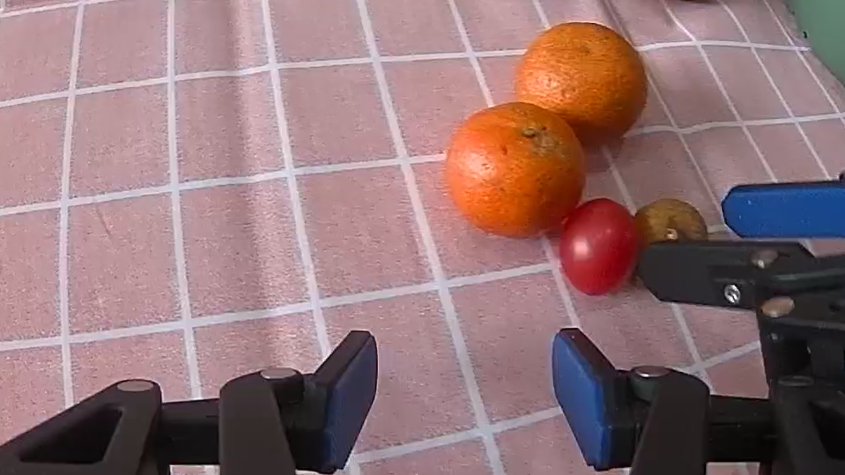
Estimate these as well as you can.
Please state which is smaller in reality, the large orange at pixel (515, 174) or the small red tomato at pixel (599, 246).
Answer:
the small red tomato
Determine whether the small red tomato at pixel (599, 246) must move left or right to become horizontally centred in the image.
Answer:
left
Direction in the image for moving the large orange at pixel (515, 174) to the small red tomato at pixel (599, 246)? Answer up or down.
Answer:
down
